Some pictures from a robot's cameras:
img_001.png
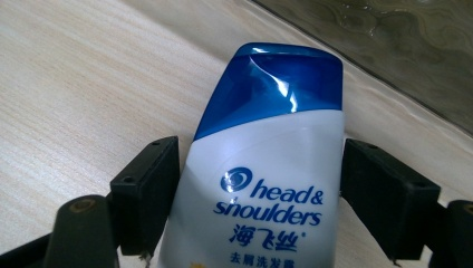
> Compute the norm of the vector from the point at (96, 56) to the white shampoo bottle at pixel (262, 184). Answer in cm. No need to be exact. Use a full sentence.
The distance separating the point at (96, 56) and the white shampoo bottle at pixel (262, 184) is roughly 10cm.
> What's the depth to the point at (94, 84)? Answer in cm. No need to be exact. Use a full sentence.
The depth of the point at (94, 84) is 11cm.
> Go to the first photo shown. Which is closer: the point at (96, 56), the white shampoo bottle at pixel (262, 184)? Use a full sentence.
Between the point at (96, 56) and the white shampoo bottle at pixel (262, 184), the one that comes first in depth is the white shampoo bottle at pixel (262, 184).
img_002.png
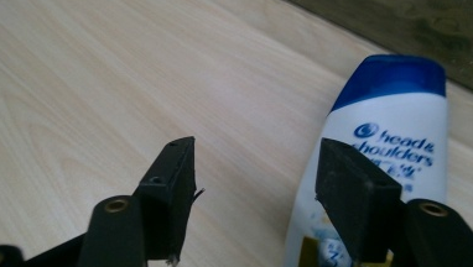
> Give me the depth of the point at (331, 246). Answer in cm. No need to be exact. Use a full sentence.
From the viewpoint of this photo, the point at (331, 246) is 11cm away.
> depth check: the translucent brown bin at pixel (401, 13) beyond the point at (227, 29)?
no
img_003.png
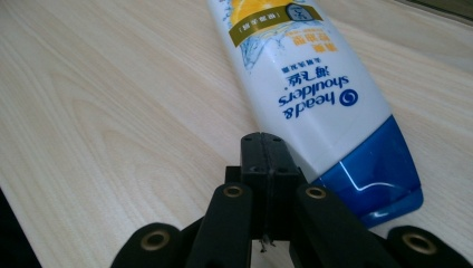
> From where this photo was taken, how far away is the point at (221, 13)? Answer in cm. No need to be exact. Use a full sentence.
The depth at the point at (221, 13) is 14cm.
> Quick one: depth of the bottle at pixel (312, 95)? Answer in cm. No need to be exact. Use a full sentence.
From the viewpoint of this photo, the bottle at pixel (312, 95) is 11cm away.
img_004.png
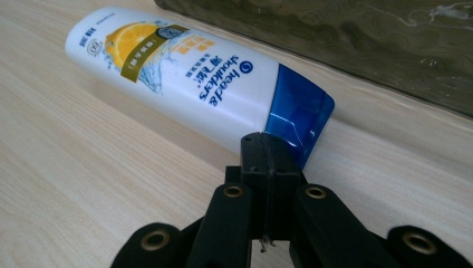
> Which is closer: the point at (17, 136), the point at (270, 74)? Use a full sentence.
The nearer to the camera, of the point at (17, 136) and the point at (270, 74), is the point at (270, 74).
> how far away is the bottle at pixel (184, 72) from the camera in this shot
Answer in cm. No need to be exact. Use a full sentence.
Looking through the camera, the bottle at pixel (184, 72) is about 13cm away.
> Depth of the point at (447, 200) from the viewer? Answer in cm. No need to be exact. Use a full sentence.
Measured from the camera, the point at (447, 200) is 11cm away.
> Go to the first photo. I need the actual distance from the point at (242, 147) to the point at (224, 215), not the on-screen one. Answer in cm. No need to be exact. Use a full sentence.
The segment joining the point at (242, 147) and the point at (224, 215) has a length of 2cm.
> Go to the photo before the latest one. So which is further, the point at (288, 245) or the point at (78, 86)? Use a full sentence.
Given the point at (288, 245) and the point at (78, 86), the farther one from the lens is the point at (78, 86).
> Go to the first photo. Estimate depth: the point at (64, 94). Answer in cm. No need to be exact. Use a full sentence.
The point at (64, 94) sits 11cm from the camera.
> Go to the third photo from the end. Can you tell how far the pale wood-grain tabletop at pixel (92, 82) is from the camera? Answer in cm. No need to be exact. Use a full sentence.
The pale wood-grain tabletop at pixel (92, 82) appears at a camera distance of 20cm.
